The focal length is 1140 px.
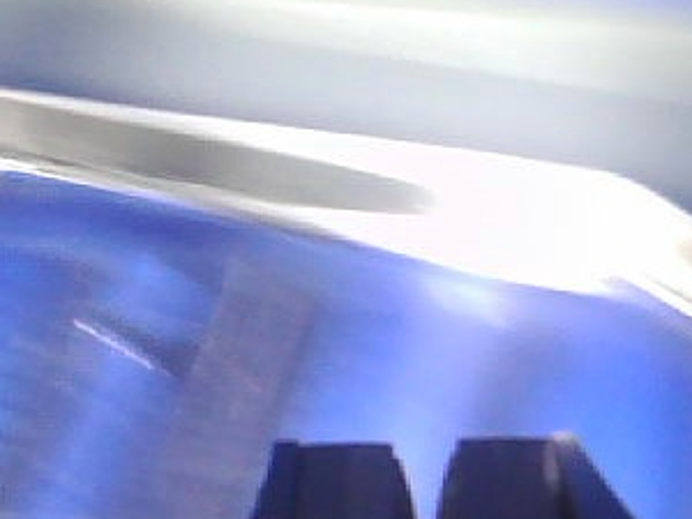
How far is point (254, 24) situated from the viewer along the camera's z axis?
0.30m

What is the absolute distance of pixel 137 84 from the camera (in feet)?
0.99

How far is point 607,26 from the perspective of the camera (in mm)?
275

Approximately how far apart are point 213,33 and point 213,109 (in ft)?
0.08

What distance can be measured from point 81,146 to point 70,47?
0.109 feet

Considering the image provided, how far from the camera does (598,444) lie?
24.0 cm

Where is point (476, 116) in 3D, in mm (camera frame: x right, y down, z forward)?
(32, -35, 275)

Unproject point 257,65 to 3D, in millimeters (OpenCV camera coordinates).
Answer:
(-23, -50, 296)

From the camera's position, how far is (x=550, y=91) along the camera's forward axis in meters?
0.27

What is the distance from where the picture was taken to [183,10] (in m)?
0.31

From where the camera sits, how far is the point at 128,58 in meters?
0.30

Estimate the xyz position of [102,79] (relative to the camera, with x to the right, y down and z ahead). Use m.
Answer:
(-0.064, -0.048, 0.303)

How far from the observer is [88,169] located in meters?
0.29

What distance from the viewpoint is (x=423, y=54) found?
0.29 m

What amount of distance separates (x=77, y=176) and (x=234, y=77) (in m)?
0.05

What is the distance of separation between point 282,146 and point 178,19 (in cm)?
5.4
